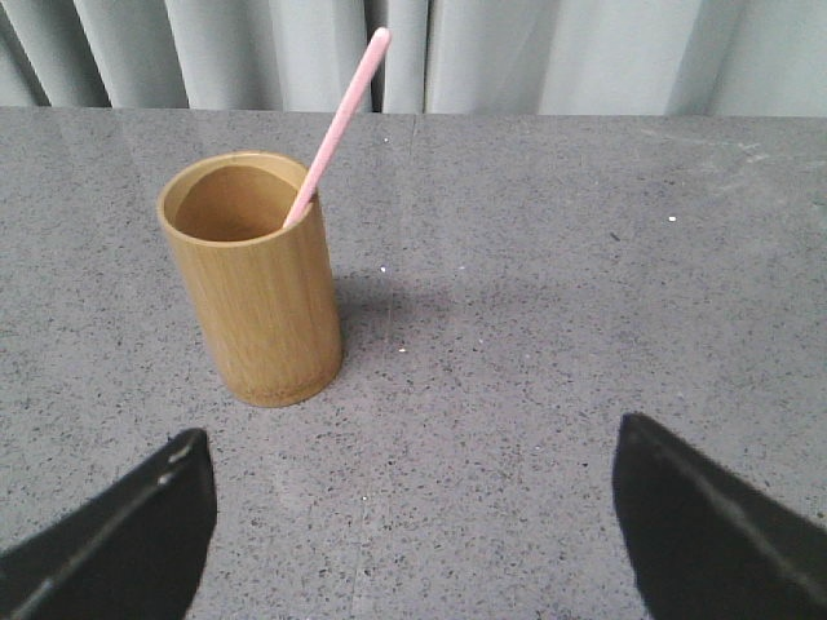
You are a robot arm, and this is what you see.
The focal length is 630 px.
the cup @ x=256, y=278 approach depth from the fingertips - 0.190 m
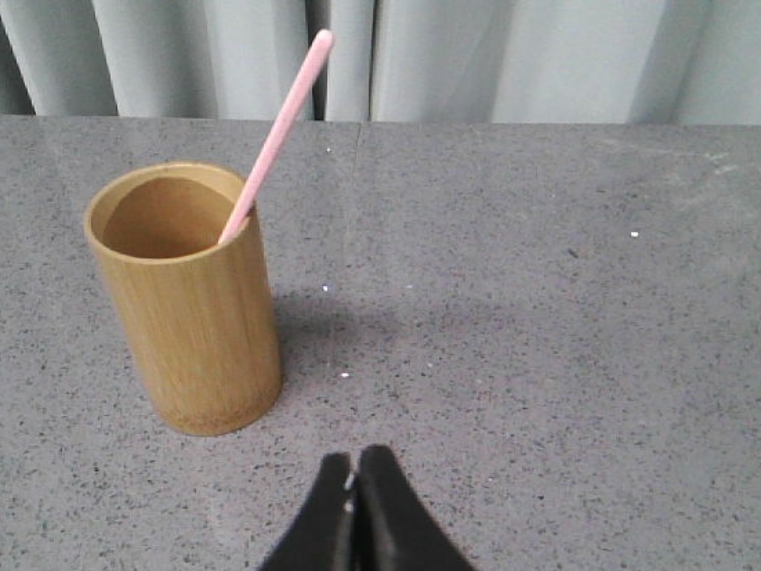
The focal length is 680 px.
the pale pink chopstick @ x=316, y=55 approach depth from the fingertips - 0.175 m
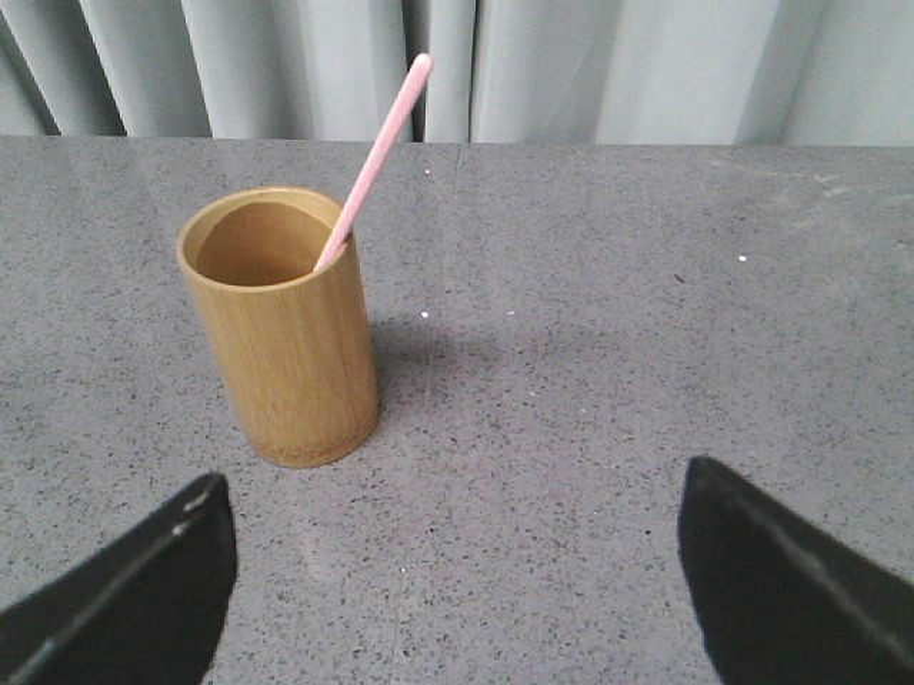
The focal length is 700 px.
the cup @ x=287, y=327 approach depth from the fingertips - 0.189 m
